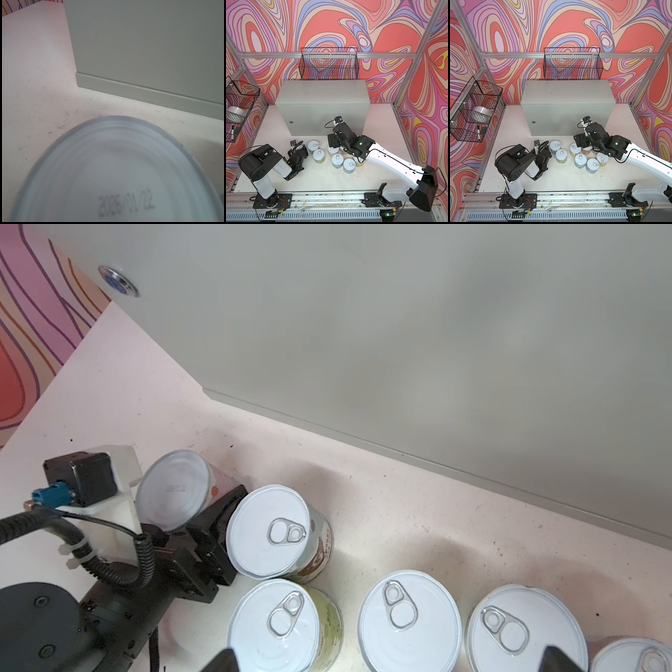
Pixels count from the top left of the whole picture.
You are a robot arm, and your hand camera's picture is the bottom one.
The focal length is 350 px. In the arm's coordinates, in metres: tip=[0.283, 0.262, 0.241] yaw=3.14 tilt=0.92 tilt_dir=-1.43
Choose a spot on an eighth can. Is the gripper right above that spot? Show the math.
Eighth can: at (171, 486)
Spot straight below the gripper: (422, 651)
Error right in the image ≈ -0.220 m
Error up in the image ≈ 0.129 m
Image right, in the arm's axes = (cos(yaw), sin(yaw)) = (cos(3.14), sin(3.14)) = (-1.000, 0.002)
Image up, in the arm's axes = (-sin(yaw), cos(yaw)) = (-0.002, -1.000)
Move = error right × image right + error up × image up = -0.220 × (-1.000, 0.002) + 0.129 × (-0.002, -1.000) = (0.220, -0.129) m
New position = tip + move = (0.283, 0.262) + (0.220, -0.129) = (0.503, 0.133) m
Distance to move = √(0.220² + (-0.129)²) = 0.255 m
Lined up (within 0.02 m)? 0.255 ≥ 0.02, so no
